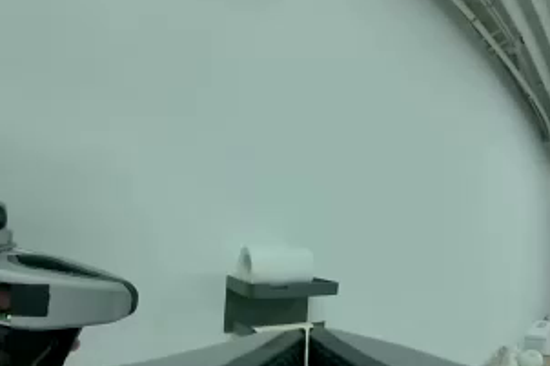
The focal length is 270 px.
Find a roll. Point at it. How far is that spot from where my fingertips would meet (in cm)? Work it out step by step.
Where the fingertips would meet: pixel (295, 325), depth ≈ 10.7 cm
Roll: pixel (263, 263), depth ≈ 41.2 cm
Forward = object depth - fingertip depth = 41.2 - 10.7 = 30.5 cm
Right of the fingertips ≈ -6.9 cm
Down from the fingertips ≈ 4.9 cm
Distance = √(forward² + right² + down²) = √(30.5² + (-6.9)² + 4.9²) = 31.7 cm
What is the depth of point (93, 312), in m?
0.129
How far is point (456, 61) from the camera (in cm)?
102.6
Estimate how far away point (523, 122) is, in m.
1.595
